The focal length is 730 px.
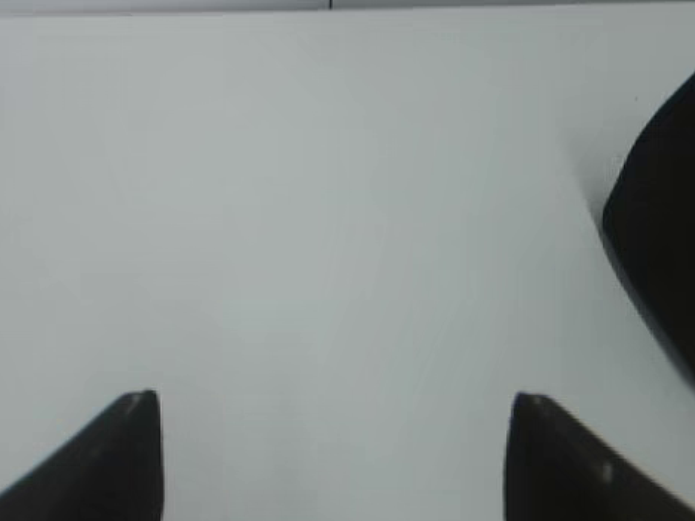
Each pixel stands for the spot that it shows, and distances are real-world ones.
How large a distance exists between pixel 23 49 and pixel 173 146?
0.195 m

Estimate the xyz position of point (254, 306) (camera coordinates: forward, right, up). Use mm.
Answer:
(433, -55, -28)

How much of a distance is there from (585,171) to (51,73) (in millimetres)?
433

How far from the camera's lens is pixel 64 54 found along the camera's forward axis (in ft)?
2.036

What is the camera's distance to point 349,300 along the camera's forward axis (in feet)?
1.449

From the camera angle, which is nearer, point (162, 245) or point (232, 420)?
point (232, 420)

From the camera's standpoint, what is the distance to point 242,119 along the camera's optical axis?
1.866 ft

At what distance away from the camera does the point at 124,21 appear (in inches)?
26.21

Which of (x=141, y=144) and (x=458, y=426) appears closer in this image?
(x=458, y=426)

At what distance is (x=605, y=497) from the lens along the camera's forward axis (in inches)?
3.37

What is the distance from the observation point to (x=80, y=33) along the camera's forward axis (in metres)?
0.647

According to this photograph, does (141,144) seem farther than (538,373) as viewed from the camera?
Yes

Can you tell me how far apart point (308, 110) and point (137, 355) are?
0.865ft

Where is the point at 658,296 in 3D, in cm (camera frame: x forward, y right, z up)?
(43.5, 18.2, -2.1)

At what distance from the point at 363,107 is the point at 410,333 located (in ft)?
0.770

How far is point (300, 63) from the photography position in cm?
63.3

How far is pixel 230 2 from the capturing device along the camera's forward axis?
0.690 meters

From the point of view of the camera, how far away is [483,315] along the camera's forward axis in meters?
0.440

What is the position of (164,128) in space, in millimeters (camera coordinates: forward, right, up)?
(553, -140, 101)

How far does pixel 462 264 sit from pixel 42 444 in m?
0.266

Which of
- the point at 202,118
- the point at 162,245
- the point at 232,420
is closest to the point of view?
the point at 232,420

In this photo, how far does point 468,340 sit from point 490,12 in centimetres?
41.7

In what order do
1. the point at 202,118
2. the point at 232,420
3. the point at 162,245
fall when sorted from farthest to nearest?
the point at 202,118 > the point at 162,245 > the point at 232,420
